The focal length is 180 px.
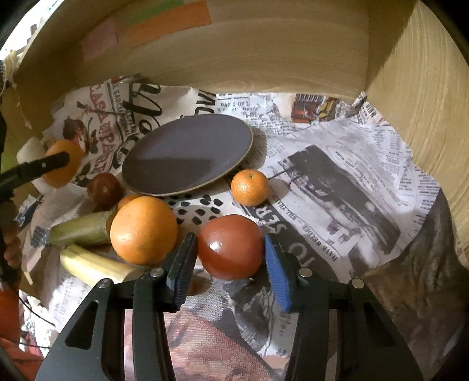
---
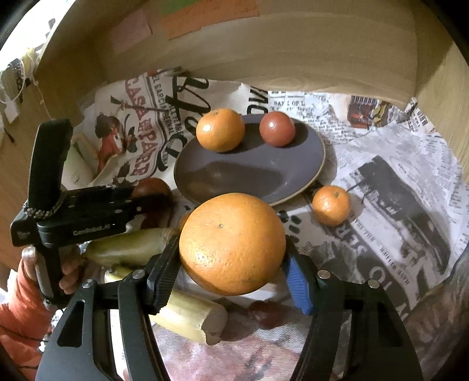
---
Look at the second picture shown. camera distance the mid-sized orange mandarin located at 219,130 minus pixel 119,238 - 6.4 centimetres
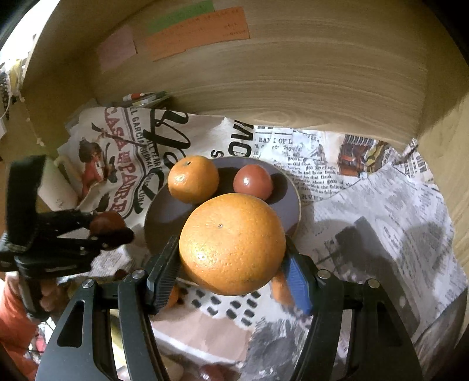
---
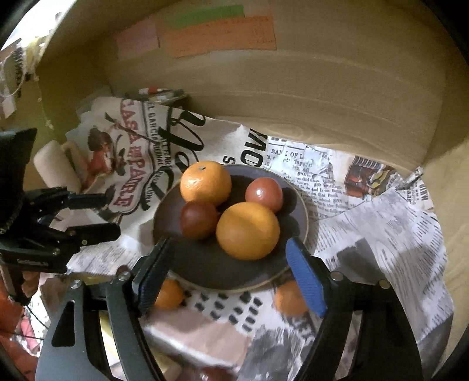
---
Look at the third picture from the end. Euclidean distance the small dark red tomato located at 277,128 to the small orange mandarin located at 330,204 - 11.9 centimetres
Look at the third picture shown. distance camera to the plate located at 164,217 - 23.2 centimetres
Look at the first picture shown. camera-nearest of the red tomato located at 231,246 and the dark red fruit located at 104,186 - The red tomato
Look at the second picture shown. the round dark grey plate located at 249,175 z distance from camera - 21.2 centimetres
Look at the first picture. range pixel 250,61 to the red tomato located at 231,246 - 35.2 centimetres
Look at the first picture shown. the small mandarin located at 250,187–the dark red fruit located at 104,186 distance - 18.3 centimetres
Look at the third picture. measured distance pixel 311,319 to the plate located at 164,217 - 21.3 centimetres
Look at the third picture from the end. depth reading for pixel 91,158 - 35.3 centimetres
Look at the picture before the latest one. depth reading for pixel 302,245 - 18.0 centimetres
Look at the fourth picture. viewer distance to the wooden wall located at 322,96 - 23.5 centimetres
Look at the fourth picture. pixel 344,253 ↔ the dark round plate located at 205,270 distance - 16.6 centimetres
